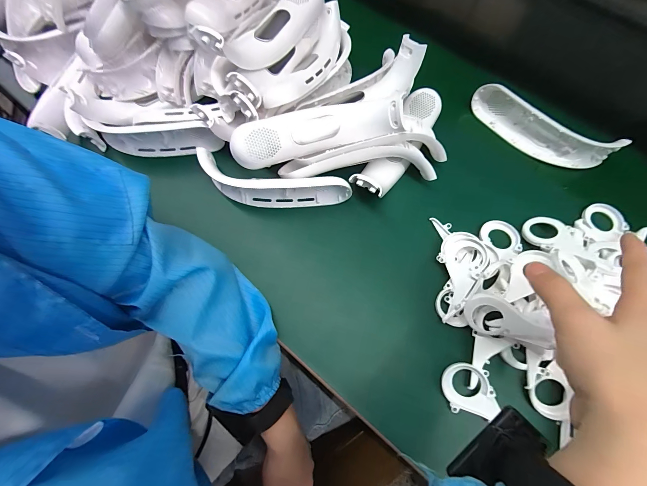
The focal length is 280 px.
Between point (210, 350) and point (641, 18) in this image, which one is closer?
point (210, 350)

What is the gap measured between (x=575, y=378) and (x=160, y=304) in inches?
12.53

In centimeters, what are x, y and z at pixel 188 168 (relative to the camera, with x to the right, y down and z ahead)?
(-19.3, -10.6, 40.6)

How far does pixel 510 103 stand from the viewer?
40.5cm

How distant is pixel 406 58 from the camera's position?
0.331m

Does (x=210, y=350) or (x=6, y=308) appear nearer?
(x=6, y=308)

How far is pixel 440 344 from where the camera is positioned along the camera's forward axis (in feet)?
1.051

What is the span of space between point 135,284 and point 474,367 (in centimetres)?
34.4

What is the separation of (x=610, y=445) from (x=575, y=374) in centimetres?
3.5

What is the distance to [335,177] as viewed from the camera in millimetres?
344

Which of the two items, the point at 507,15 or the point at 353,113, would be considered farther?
the point at 507,15

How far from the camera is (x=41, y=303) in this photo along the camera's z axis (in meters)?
0.170

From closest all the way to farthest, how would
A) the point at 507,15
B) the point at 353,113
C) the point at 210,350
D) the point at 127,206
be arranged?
the point at 127,206, the point at 210,350, the point at 353,113, the point at 507,15

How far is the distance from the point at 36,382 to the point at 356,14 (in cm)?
67.6

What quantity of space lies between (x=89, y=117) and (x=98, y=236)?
266 mm

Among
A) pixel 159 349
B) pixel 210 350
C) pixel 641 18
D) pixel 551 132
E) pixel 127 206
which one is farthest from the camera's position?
pixel 641 18

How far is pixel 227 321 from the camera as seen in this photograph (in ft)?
0.943

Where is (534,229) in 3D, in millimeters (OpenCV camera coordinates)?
(264, -17, 354)

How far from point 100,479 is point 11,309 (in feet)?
0.354

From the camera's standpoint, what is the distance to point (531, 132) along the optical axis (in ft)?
1.357

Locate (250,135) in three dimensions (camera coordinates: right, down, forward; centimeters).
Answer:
(-8.1, -11.9, 31.4)

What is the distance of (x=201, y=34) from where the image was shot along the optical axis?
0.963 ft

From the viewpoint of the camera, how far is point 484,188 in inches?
16.11
